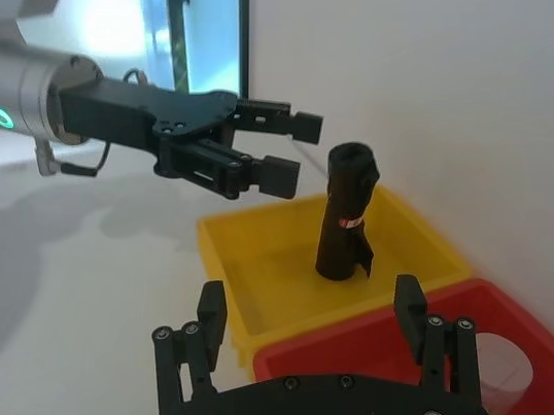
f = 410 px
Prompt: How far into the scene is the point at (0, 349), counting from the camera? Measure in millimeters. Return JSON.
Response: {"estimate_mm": 391}

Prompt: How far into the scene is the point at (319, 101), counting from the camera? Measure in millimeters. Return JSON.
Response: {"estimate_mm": 634}

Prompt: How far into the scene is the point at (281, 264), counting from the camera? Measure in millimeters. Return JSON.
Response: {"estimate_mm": 478}

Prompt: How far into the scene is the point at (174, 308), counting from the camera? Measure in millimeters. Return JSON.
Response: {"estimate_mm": 431}

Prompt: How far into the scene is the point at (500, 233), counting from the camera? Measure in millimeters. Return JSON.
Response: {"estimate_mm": 376}

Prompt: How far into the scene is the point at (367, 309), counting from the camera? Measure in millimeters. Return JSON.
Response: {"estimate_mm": 343}

